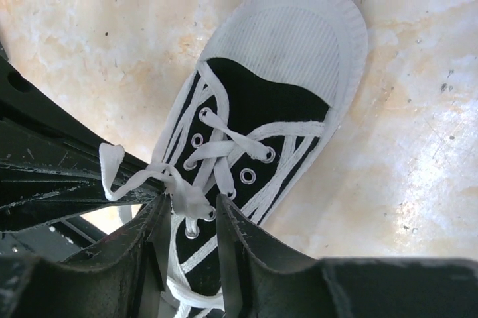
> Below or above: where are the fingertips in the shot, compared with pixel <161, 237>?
Above
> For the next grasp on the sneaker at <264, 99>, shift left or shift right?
Right
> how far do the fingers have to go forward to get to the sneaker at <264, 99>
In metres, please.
0.040 metres
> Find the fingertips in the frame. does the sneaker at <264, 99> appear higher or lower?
Higher
